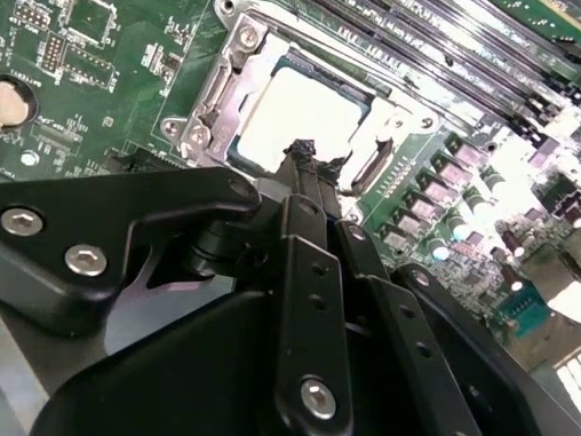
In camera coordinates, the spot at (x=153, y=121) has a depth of 8 inches.
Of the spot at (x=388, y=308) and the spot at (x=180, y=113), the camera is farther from the spot at (x=180, y=113).
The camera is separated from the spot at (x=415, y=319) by 4 inches.
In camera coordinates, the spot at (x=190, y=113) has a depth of 7 inches.
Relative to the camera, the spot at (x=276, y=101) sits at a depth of 7 inches.
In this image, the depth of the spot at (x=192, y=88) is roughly 7 inches.
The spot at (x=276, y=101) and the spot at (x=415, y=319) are 5 inches apart.
